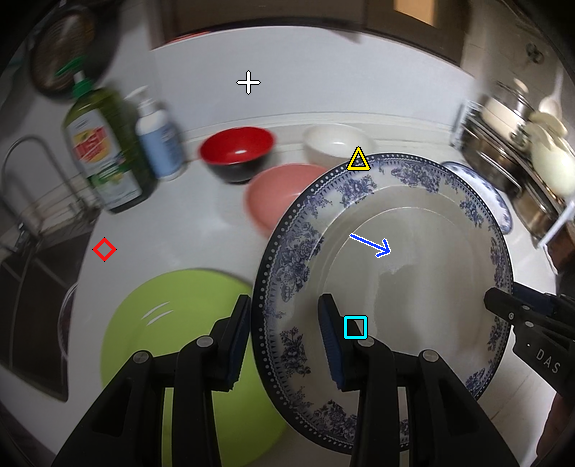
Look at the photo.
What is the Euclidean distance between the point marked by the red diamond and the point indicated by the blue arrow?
The distance from the point marked by the red diamond to the point indicated by the blue arrow is 15.4 inches.
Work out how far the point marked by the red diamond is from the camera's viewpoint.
Looking through the camera, the point marked by the red diamond is about 10.8 inches away.
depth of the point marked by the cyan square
The scene depth at the point marked by the cyan square is 3.4 inches.
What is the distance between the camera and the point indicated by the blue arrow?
The point indicated by the blue arrow sits 5.3 inches from the camera.
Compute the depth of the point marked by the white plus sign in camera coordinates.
From the look of it, the point marked by the white plus sign is 12.3 inches from the camera.
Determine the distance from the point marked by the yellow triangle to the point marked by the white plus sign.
The actual distance between the point marked by the yellow triangle and the point marked by the white plus sign is close to 12.3 inches.
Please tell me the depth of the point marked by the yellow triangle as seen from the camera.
The depth of the point marked by the yellow triangle is 5.3 inches.
